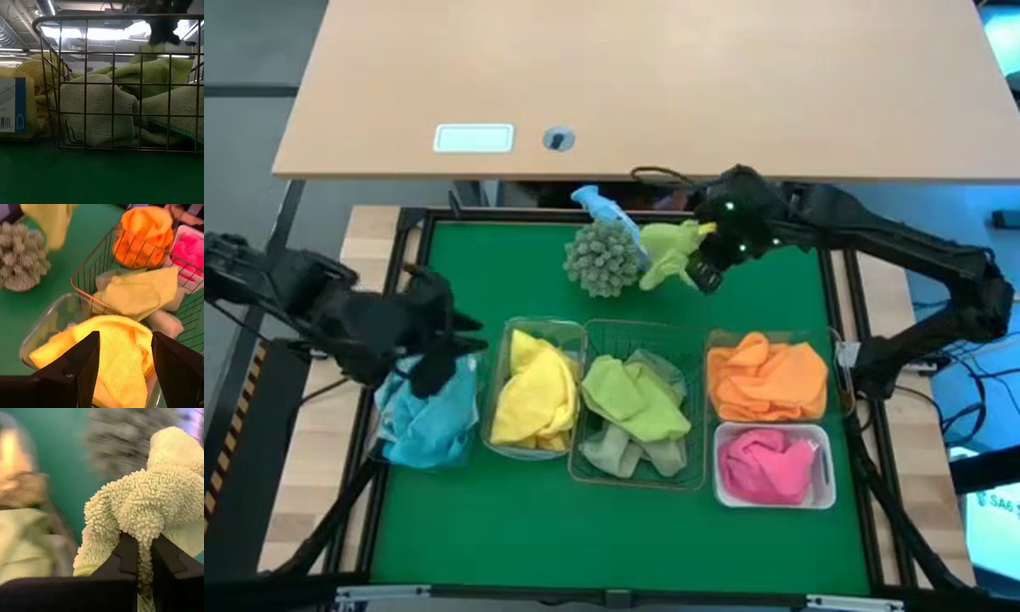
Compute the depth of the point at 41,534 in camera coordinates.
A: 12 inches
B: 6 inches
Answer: A
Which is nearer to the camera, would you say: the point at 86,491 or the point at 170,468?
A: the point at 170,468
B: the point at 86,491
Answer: A
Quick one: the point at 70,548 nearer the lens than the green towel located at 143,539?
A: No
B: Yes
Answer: A
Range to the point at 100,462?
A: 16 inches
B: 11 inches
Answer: B
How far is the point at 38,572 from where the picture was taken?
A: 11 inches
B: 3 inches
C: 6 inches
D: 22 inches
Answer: A
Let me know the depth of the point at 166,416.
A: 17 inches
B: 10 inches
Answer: B
